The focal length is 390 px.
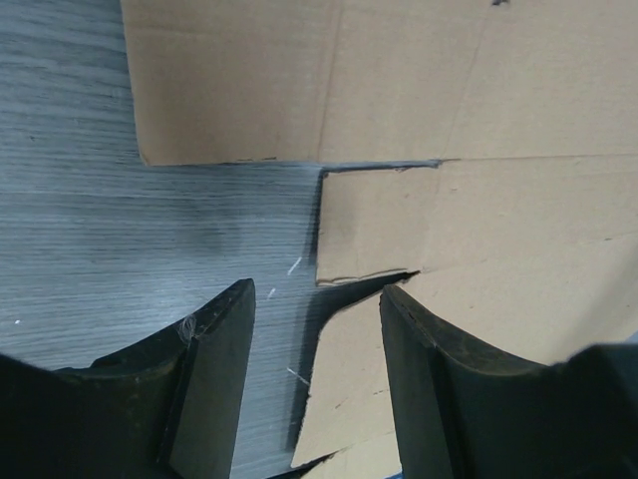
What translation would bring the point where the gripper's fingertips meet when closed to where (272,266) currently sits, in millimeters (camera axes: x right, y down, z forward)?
(-19, -6, 24)

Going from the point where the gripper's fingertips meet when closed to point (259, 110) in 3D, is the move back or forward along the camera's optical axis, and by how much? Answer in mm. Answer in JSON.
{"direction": "back", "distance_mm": 18}

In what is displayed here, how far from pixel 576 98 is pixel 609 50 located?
0.022 metres

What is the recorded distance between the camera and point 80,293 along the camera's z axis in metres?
0.145

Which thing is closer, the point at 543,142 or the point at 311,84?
the point at 311,84

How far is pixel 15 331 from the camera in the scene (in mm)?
144

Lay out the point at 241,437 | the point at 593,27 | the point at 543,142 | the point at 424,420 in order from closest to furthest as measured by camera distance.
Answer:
the point at 424,420, the point at 593,27, the point at 543,142, the point at 241,437

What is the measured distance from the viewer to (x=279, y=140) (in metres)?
0.141

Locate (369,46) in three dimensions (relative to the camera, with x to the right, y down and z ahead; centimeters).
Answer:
(1.7, -6.7, 13.3)

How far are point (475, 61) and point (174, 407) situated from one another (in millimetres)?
156

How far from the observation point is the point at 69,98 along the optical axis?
109 millimetres

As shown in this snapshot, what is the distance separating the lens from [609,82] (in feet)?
0.613

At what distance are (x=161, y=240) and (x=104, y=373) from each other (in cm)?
9.1

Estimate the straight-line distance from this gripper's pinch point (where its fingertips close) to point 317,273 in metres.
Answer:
0.038

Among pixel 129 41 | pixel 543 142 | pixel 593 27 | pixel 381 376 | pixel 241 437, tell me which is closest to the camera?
pixel 129 41

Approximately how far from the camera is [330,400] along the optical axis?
26.1 cm

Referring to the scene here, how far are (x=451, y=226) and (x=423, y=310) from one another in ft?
0.343

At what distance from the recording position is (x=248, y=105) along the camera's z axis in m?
0.129

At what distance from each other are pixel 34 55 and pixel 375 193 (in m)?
0.125

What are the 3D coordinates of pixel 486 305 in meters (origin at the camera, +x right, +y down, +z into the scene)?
(0.115, 0.044, 0.267)

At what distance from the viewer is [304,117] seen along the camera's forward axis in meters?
0.139

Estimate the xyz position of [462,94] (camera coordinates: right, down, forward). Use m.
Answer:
(0.058, -0.060, 0.159)

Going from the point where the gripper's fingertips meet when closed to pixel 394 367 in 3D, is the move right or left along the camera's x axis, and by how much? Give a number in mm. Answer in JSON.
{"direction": "right", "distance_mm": 25}

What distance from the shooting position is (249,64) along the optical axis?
12.2 centimetres

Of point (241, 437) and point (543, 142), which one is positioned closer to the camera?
point (543, 142)

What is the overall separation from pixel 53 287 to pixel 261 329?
0.299ft

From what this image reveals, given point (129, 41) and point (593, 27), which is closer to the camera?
point (129, 41)
